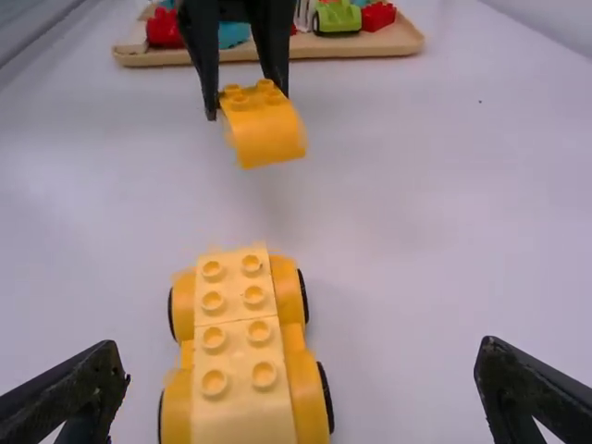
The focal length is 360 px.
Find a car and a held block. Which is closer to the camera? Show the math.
Car: at (243, 351), depth ~ 12.8 cm
Held block: at (264, 129), depth ~ 16.5 cm
Comparison: 12.8 < 16.5
Answer: car
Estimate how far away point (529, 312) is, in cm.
18.2
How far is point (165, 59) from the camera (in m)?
0.422
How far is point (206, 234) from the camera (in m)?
0.226
